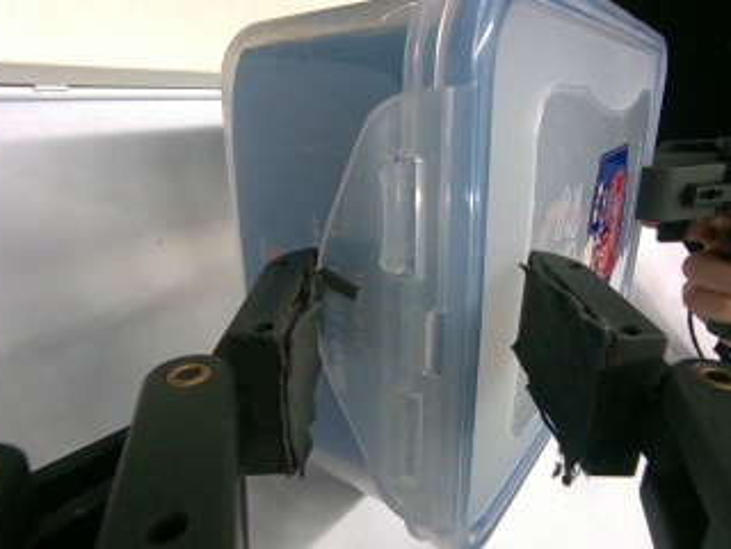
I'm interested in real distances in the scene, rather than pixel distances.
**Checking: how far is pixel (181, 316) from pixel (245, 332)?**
87 mm

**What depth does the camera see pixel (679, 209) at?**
210 mm

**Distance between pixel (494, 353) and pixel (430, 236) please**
35 mm

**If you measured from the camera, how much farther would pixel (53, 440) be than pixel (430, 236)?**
30 mm

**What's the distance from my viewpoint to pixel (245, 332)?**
77 mm

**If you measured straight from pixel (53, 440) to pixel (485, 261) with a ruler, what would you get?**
110 mm

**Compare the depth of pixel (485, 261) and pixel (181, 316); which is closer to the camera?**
pixel (485, 261)

